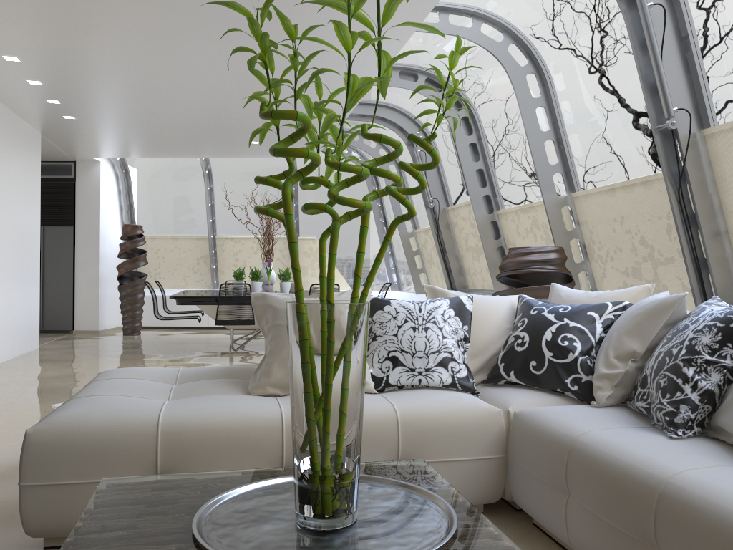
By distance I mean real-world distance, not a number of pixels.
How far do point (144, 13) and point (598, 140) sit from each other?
358 cm

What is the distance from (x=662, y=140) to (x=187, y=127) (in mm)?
5986

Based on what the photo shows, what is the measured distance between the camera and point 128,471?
7.53 ft

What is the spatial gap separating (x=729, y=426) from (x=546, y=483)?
657mm

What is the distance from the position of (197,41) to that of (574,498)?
4.52 metres

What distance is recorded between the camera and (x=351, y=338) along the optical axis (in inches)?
56.8

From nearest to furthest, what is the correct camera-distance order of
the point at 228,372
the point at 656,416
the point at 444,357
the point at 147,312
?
the point at 656,416 → the point at 444,357 → the point at 228,372 → the point at 147,312

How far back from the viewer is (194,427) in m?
2.37

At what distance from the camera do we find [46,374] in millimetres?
6299

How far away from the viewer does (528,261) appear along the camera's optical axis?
4575 millimetres

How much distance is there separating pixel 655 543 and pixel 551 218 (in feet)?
13.3

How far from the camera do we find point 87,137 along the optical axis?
8.85m

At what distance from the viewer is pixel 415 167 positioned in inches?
58.2

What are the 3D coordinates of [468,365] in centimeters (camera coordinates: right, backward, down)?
(50, -310, 44)

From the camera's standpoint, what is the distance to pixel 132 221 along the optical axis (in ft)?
38.7

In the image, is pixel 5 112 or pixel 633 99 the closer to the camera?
pixel 633 99

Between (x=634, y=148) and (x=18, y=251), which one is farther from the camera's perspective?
(x=18, y=251)

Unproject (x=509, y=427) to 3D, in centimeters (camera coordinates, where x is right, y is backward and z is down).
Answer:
(59, -263, 63)

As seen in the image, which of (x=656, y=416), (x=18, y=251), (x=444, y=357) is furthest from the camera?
(x=18, y=251)

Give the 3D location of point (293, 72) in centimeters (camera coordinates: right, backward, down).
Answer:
(-69, -594, -189)

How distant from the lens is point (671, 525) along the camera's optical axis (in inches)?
65.6

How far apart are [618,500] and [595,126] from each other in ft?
12.5

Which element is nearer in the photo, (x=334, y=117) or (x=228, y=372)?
(x=334, y=117)
